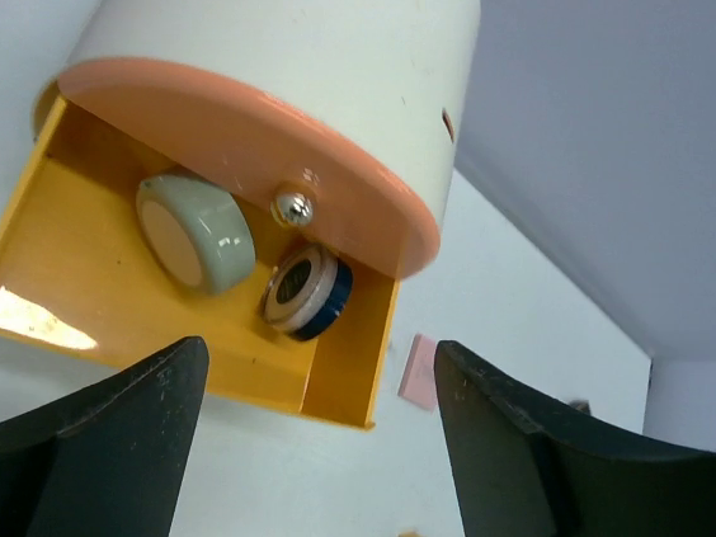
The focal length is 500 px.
Camera distance of the spot at pixel (33, 99), in mm? Answer in JSON.
=> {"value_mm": 358}
camera to the spot at pixel (318, 193) distance pls
I need it in mm. Answer in JSON.
=> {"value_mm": 248}
Tell me how far into the scene the spot at pixel (5, 4) sits, measured from the camera. I need it in mm. Answer in JSON.
=> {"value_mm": 356}
I'm trying to tell which is farther from the camera, the spot at pixel (643, 95) or the spot at pixel (116, 48). Answer in JSON.
=> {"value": "spot at pixel (643, 95)"}
